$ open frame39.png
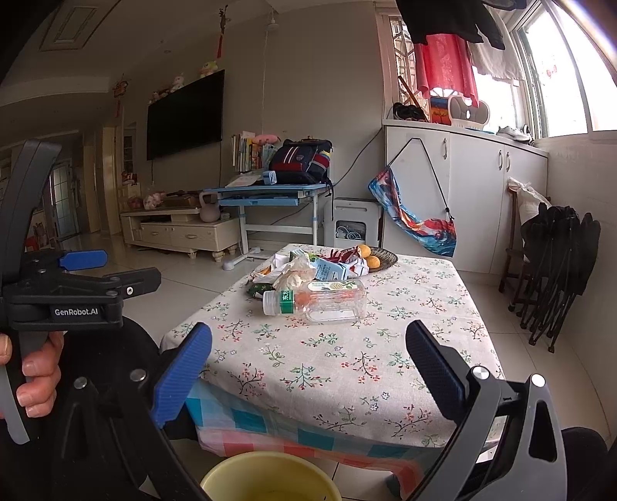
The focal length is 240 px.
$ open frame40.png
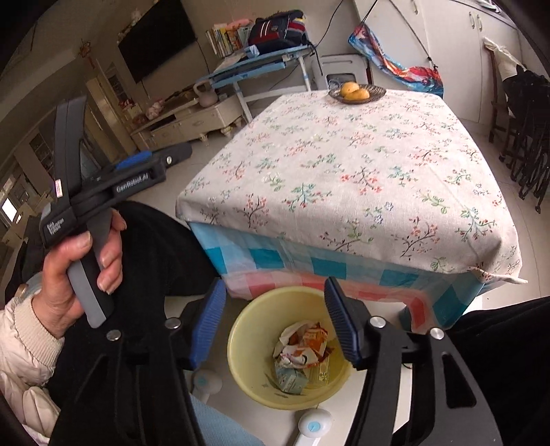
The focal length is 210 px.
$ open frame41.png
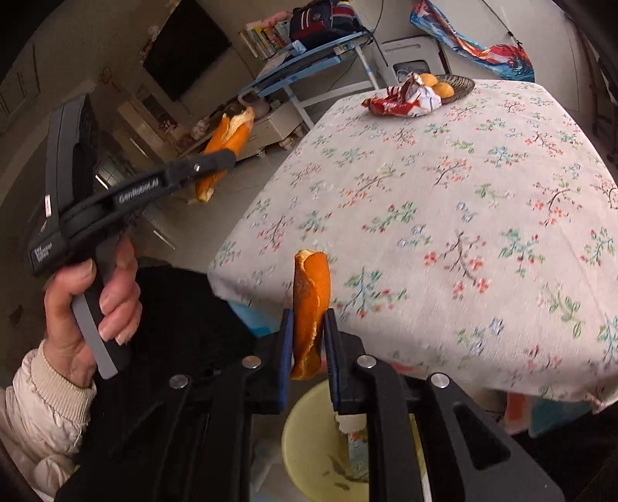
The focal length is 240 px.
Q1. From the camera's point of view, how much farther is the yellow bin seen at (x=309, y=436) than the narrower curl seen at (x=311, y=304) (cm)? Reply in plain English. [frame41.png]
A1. Roughly 19.8 cm.

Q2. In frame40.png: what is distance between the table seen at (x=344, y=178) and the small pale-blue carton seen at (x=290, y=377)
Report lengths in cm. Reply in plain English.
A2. ~37.4 cm

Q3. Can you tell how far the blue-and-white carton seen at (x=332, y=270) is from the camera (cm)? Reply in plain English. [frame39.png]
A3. The blue-and-white carton seen at (x=332, y=270) sits about 46.0 cm away.

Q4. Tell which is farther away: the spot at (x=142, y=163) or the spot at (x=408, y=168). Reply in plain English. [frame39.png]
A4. The spot at (x=142, y=163).

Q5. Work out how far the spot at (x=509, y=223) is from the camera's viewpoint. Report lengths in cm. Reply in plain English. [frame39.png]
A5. 110.3 cm from the camera.

